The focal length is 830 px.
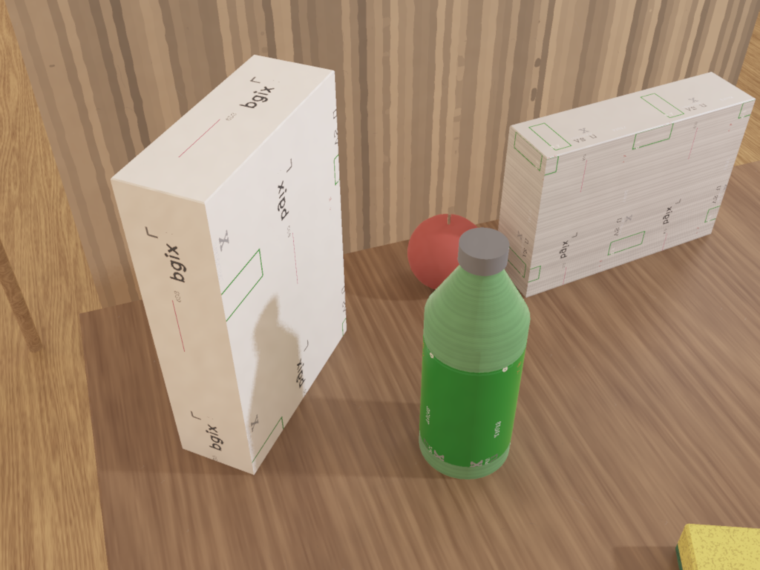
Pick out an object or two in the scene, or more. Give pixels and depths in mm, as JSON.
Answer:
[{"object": "box", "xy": [241, 254], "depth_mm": 491}]

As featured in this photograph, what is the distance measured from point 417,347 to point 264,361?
0.558ft

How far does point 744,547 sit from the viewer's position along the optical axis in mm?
522

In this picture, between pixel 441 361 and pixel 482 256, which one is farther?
pixel 441 361

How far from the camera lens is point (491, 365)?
516 mm

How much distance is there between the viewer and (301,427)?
632 millimetres

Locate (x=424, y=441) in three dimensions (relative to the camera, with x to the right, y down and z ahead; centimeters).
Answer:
(3.2, 11.3, 59.9)

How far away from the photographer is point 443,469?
0.59 m

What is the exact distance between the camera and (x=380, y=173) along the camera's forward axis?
1108 mm

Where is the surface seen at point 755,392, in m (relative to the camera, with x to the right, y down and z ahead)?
(0.297, 0.085, 0.655)

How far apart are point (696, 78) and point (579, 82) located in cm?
40.0

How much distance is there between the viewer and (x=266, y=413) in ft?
1.94

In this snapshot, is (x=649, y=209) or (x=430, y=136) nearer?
(x=649, y=209)

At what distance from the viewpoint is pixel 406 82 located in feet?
3.38

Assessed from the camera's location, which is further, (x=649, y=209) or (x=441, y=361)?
(x=649, y=209)

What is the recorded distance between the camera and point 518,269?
28.92 inches

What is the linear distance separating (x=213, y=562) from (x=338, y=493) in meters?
0.10

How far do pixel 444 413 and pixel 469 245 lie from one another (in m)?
0.13
